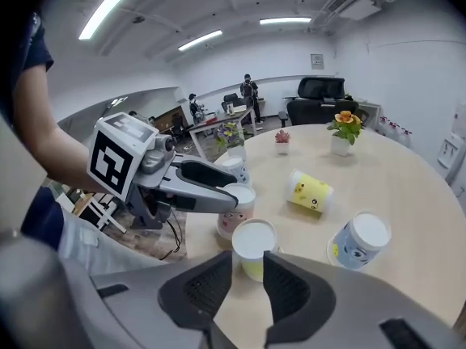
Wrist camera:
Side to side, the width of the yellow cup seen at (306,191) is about 5.7 centimetres.
